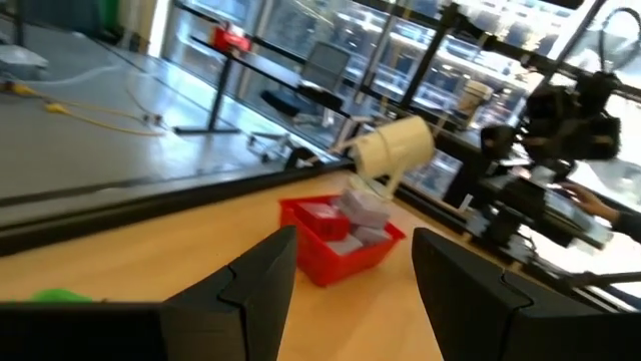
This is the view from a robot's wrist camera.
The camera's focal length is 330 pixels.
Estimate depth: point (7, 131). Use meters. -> Roughly 1.84 m.
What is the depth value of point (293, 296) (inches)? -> It's roughly 13 in from the lens.
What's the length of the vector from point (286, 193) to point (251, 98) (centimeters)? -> About 359 cm.
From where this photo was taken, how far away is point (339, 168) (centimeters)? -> Depth: 75 cm.
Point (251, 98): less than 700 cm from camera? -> yes
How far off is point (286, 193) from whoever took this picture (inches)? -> 22 in or so.
